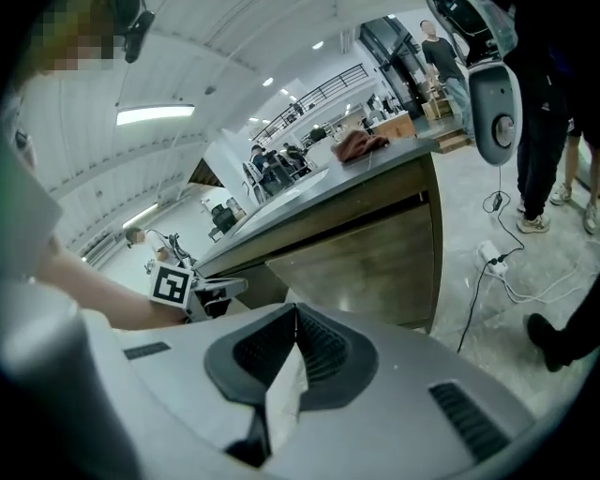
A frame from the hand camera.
Q1. Q: distance between the point at x=322, y=316 and the point at x=388, y=328?
[A] 3.9 centimeters
[B] 7.1 centimeters
A1. [A]

Q2. need distance the point at x=315, y=320 to the point at x=275, y=315
[A] 5.0 centimeters
[B] 2.6 centimeters
A2. [B]

Q3. depth from camera for the point at x=367, y=322
[A] 15.3 centimeters
[B] 7.2 centimeters
A3. [B]

Q4. From the camera's viewpoint, is the point at x=275, y=315 closer in than the point at x=388, y=328?
[A] Yes
[B] No
A4. [B]

Q5. Estimate the camera's range to the point at x=322, y=316.
[A] 8.1 centimeters
[B] 35.4 centimeters
[C] 17.0 centimeters
[D] 73.9 centimeters
A5. [A]

Q6. Depth to the point at x=315, y=320, please.
[A] 7.9 centimeters
[B] 26.6 centimeters
[C] 4.3 centimeters
[D] 14.5 centimeters
A6. [A]

Q7. The point at x=216, y=291 and the point at x=367, y=322: distance?
[A] 72.8 centimeters
[B] 43.7 centimeters
[C] 26.2 centimeters
[D] 15.7 centimeters
A7. [C]

Q8. Which object has the greater depth, the point at x=216, y=291 or the point at x=192, y=132?
[A] the point at x=192, y=132
[B] the point at x=216, y=291
A8. [A]

